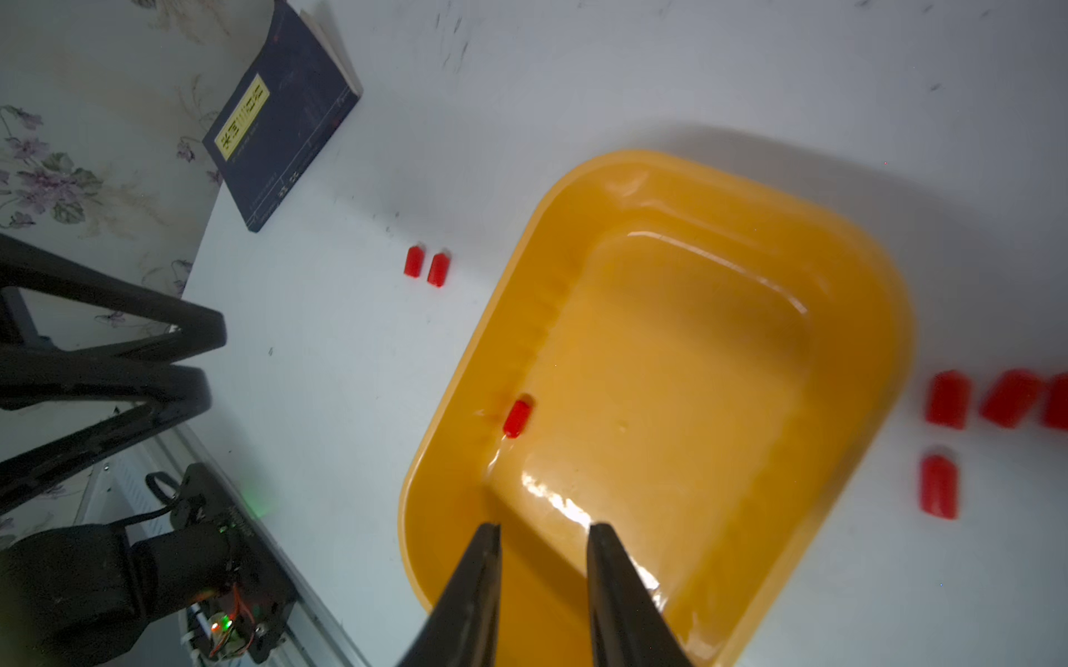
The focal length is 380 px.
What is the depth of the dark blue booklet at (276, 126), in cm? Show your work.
True span ~ 18.6 cm
Opposite edges: (236, 204), (324, 36)
Apparent span = sqrt((324 - 236)**2 + (204 - 36)**2) = 190 px
Distance from the camera = focal length * true span / apparent span = 380 * 18.6 / 190 = 37.2 cm
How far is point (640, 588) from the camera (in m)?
0.071
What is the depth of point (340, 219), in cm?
34.8
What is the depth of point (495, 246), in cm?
27.6
